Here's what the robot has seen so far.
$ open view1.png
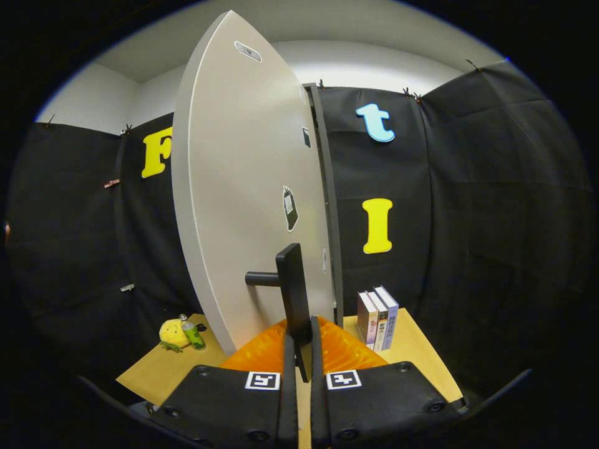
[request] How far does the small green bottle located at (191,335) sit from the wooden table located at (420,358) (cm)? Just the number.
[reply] 85.0
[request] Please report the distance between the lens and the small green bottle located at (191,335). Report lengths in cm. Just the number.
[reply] 60.2
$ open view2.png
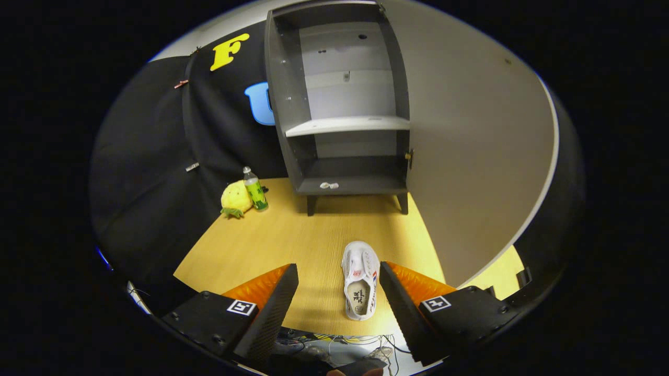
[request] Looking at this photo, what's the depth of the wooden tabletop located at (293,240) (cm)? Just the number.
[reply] 50.5
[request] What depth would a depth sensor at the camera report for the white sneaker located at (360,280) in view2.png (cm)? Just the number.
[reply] 30.4
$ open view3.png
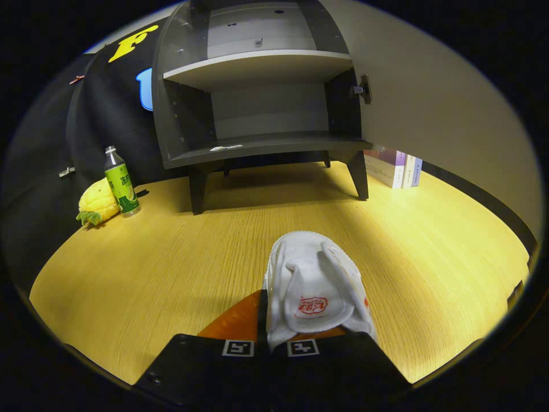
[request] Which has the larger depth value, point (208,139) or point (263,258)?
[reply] point (208,139)
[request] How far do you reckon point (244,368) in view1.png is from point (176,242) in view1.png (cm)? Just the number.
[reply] 102.1
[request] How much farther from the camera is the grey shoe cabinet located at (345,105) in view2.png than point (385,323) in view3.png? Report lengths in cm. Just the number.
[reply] 47.1
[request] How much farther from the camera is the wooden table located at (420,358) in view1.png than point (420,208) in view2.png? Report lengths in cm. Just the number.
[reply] 7.3
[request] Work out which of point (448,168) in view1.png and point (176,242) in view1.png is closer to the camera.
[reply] point (448,168) in view1.png
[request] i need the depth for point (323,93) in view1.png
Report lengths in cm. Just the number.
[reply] 83.4
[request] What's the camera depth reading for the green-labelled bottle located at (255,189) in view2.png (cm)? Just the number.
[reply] 59.4
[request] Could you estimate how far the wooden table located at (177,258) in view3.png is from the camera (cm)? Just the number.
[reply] 23.3
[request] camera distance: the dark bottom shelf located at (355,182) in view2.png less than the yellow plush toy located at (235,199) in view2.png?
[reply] yes
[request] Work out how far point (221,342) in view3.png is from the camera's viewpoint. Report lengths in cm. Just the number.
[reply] 6.0
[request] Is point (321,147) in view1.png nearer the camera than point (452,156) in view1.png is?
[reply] yes
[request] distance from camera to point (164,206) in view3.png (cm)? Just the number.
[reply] 41.0
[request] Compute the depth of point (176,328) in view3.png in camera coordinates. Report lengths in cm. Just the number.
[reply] 12.8
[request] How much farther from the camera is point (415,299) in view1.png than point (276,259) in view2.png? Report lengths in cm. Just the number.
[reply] 52.1
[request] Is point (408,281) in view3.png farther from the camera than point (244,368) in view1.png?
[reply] yes
